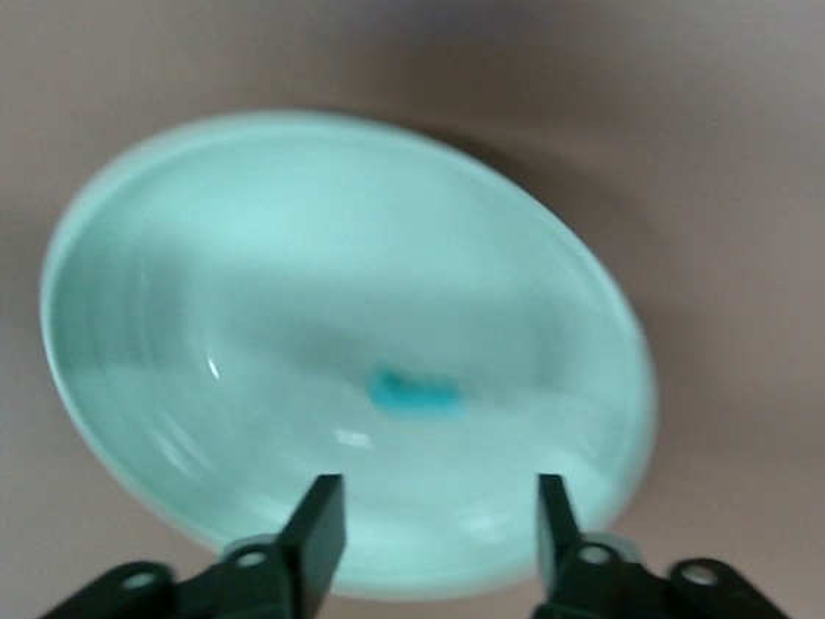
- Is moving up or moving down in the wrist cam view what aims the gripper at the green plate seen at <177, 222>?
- Up.
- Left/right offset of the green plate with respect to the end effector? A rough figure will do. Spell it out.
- Left: eight centimetres.
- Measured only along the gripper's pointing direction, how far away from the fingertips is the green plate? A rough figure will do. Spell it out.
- Two centimetres.
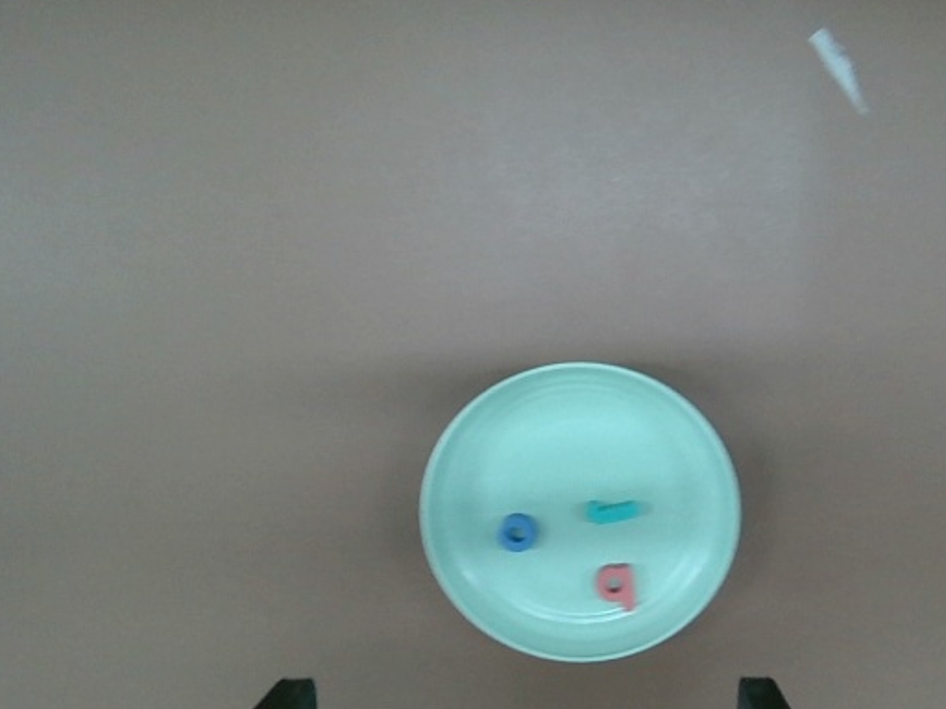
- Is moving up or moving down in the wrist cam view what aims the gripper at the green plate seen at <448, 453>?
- Up.
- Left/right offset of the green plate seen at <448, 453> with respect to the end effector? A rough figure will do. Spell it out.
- Left: seven centimetres.
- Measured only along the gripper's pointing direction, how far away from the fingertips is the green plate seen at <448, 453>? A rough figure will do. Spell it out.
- Twenty-eight centimetres.
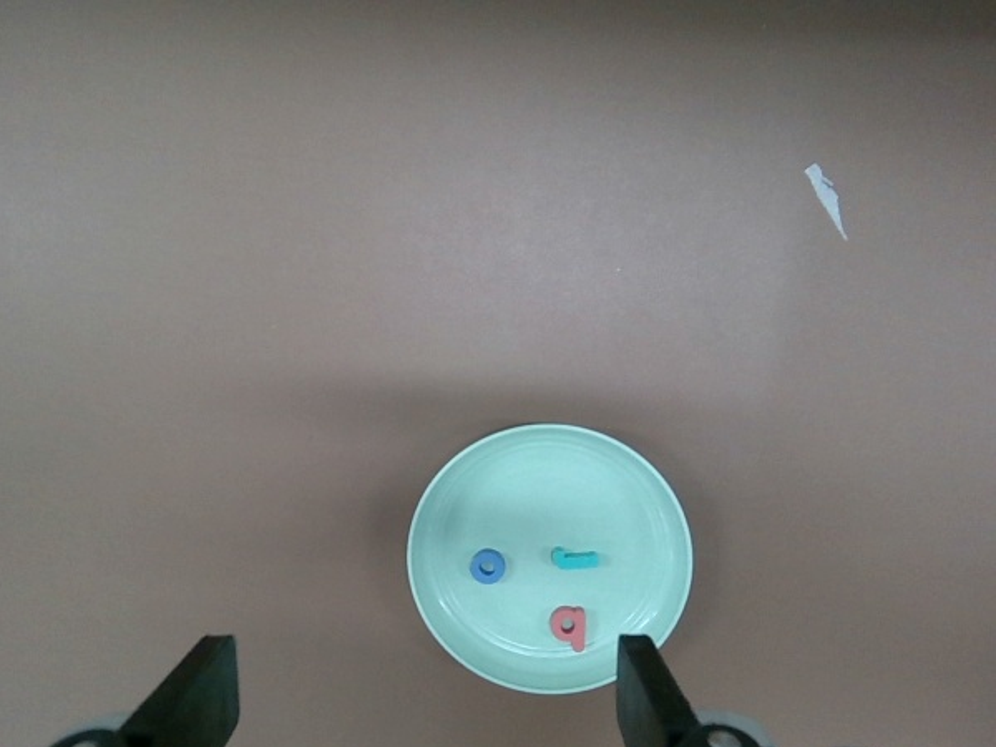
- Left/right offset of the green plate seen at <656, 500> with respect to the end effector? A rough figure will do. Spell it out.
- Right: fourteen centimetres.
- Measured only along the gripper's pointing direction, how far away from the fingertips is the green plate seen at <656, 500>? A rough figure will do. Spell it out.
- Twenty-eight centimetres.
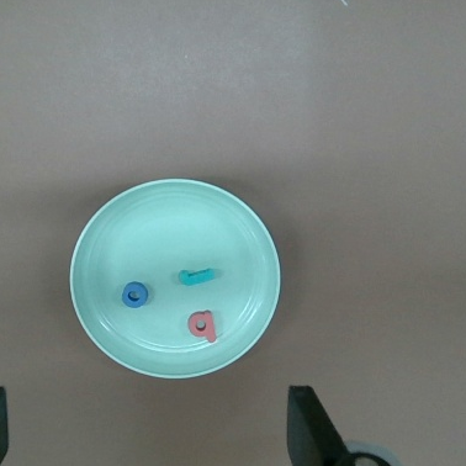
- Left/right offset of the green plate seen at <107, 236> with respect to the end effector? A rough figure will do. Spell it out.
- Left: six centimetres.
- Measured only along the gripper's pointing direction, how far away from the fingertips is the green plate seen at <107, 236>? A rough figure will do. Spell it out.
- Twenty-nine centimetres.
